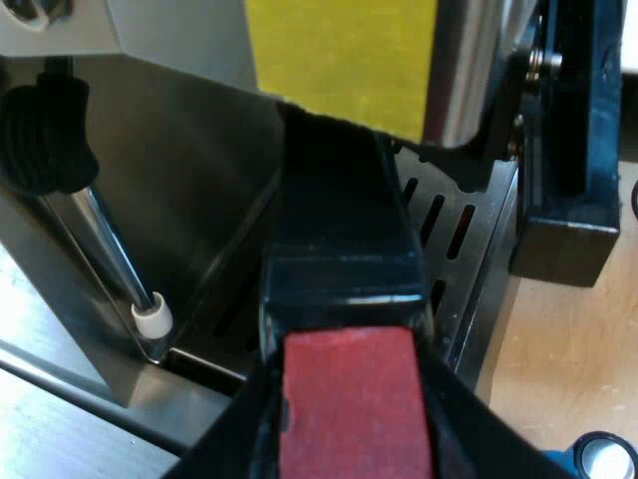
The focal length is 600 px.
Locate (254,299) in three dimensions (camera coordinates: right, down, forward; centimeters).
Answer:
(-3.2, 2.0, 26.6)

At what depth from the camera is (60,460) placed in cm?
23.0

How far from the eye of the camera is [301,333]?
88mm

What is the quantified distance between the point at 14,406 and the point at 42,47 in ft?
0.611

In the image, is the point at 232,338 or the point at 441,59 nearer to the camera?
the point at 441,59

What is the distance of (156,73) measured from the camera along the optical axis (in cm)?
19.8

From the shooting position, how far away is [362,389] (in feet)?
0.265

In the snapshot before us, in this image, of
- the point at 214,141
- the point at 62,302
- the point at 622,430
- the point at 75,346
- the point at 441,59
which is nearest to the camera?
the point at 441,59

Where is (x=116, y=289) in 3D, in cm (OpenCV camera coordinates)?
(-7.4, 1.2, 21.3)

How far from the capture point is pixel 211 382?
0.804 feet

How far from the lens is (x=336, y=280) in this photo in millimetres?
91

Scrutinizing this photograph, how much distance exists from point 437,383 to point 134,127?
150 millimetres

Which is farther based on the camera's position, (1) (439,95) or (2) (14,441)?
(2) (14,441)

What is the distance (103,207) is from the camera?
0.178 metres

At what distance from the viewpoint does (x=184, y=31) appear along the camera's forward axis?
0.289 ft

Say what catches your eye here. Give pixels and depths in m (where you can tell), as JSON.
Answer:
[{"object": "steam wand", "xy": [115, 248], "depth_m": 0.190}, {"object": "black block", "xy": [568, 130]}, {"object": "black ribbed knob", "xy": [45, 134], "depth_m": 0.148}, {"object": "blue tamper", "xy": [598, 458], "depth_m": 0.212}, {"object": "wooden table", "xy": [558, 359], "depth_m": 0.312}, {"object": "slotted drip tray", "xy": [448, 226], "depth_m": 0.293}]

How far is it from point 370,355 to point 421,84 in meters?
0.037

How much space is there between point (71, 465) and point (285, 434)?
18.6cm
